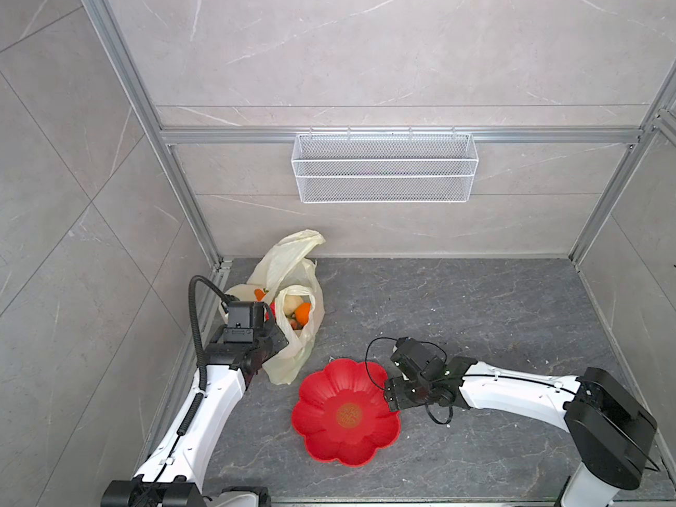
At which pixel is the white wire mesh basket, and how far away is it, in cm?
(321, 172), 89.9 cm
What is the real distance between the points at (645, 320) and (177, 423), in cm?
107.7
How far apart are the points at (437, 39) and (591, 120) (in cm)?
43.1
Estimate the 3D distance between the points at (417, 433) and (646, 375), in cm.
62.0
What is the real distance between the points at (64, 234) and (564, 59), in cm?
105.0
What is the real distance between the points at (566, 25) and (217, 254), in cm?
110.4
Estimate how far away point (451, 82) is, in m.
0.849
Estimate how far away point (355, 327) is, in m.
1.064
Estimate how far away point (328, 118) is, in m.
0.914
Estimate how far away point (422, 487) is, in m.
0.803
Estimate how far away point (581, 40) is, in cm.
79.1
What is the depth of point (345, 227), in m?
1.182
